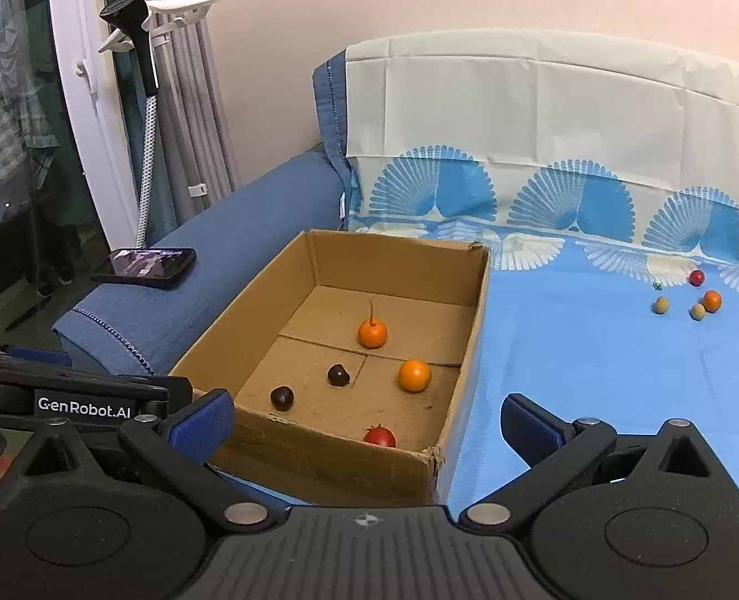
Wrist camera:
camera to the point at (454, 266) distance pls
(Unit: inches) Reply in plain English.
The point at (454, 266) is at a depth of 22.4 in.
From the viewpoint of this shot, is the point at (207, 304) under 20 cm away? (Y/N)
N
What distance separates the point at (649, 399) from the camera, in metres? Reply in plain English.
From where the picture was taken, the point at (649, 399) is about 0.434 m away.
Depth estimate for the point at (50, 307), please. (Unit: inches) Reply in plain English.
Seen from the camera, the point at (50, 307) lies at a depth of 70.1 in.
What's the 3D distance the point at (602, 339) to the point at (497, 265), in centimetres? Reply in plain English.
Taking depth into account, the point at (602, 339) and the point at (497, 265) are 25.0 cm apart.
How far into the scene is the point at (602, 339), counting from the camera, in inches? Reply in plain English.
In this image, the depth of the point at (602, 339) is roughly 21.2 in.
